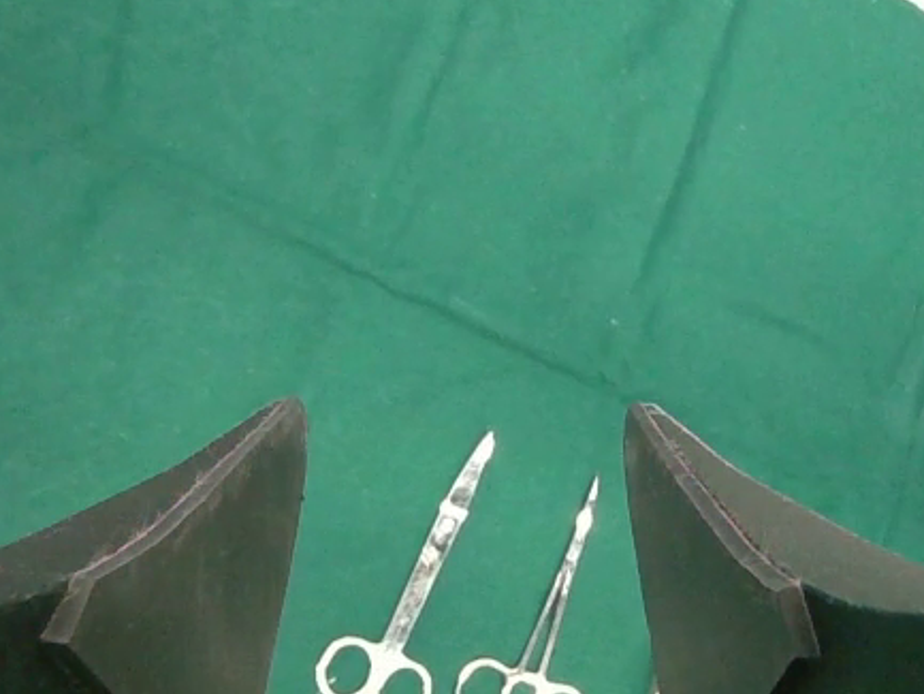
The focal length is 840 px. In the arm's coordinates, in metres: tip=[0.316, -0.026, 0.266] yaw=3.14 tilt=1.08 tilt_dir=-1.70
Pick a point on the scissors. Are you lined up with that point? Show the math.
Scissors: at (389, 658)
Where the gripper would land, going straight down: (360, 458)
Offset right in the image ≈ 0.015 m
Offset up in the image ≈ -0.089 m
Image right, in the arm's axes = (cos(yaw), sin(yaw)) = (cos(3.14), sin(3.14)) = (-1.000, 0.002)
Image up, in the arm's axes = (-sin(yaw), cos(yaw)) = (-0.002, -1.000)
Move = offset right × image right + offset up × image up = 0.015 × (-1.000, 0.002) + (-0.089) × (-0.002, -1.000) = (-0.015, 0.089) m
Target = tip + move = (0.316, -0.026) + (-0.015, 0.089) = (0.301, 0.063) m
Distance to move = √((-0.015)² + 0.089²) = 0.090 m
Lined up (within 0.02 m)? 0.090 ≥ 0.02, so no
